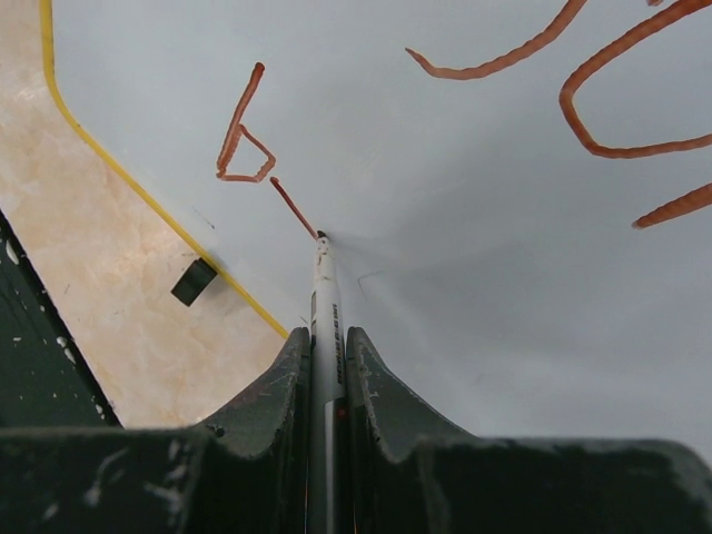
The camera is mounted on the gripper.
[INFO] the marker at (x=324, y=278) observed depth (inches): 6.3
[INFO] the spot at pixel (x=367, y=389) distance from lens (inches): 3.6
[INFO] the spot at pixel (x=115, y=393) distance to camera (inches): 11.2
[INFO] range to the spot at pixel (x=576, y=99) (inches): 4.5
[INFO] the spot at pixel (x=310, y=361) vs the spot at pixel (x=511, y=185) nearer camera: spot at pixel (x=310, y=361)
